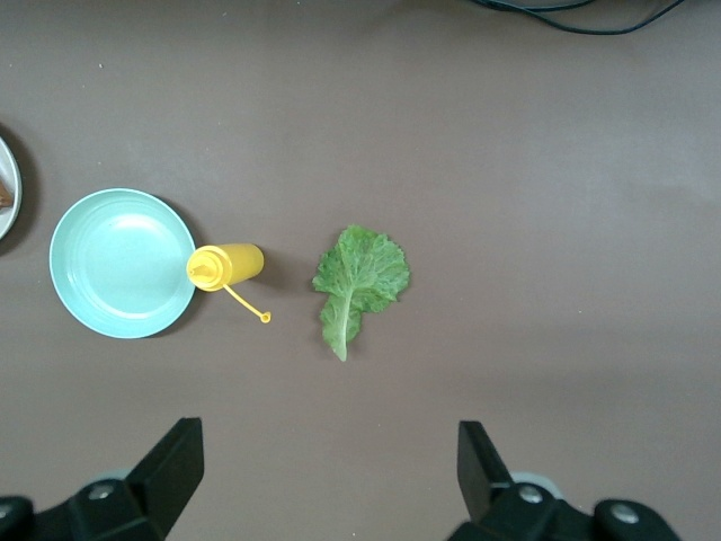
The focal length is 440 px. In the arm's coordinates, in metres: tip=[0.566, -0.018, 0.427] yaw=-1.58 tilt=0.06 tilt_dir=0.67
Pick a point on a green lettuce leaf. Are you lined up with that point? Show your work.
Green lettuce leaf: at (364, 273)
Going straight down, the gripper lands at: (363, 294)
Offset right in the image ≈ 0.003 m
Offset up in the image ≈ 0.029 m
Image right, in the arm's axes = (cos(yaw), sin(yaw)) = (cos(-1.58), sin(-1.58)) = (-0.009, -1.000)
Image up, in the arm's axes = (-sin(yaw), cos(yaw)) = (1.000, -0.009)
Move = offset right × image right + offset up × image up = 0.003 × (-0.009, -1.000) + 0.029 × (1.000, -0.009) = (0.029, -0.003) m
Target = tip + move = (0.566, -0.018) + (0.029, -0.003) = (0.595, -0.021) m
Distance to move = √(0.029² + (-0.003)²) = 0.029 m
Lined up (within 0.02 m)? 0.029 ≥ 0.02, so no
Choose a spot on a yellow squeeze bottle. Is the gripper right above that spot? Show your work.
Yellow squeeze bottle: at (216, 267)
Going straight down, the gripper lands at: (363, 294)
Offset right in the image ≈ -0.143 m
Offset up in the image ≈ 0.046 m
Image right, in the arm's axes = (cos(yaw), sin(yaw)) = (cos(-1.58), sin(-1.58)) = (-0.009, -1.000)
Image up, in the arm's axes = (-sin(yaw), cos(yaw)) = (1.000, -0.009)
Move = offset right × image right + offset up × image up = -0.143 × (-0.009, -1.000) + 0.046 × (1.000, -0.009) = (0.047, 0.143) m
Target = tip + move = (0.566, -0.018) + (0.047, 0.143) = (0.613, 0.125) m
Distance to move = √(0.047² + 0.143²) = 0.151 m
Lined up (within 0.02 m)? 0.151 ≥ 0.02, so no
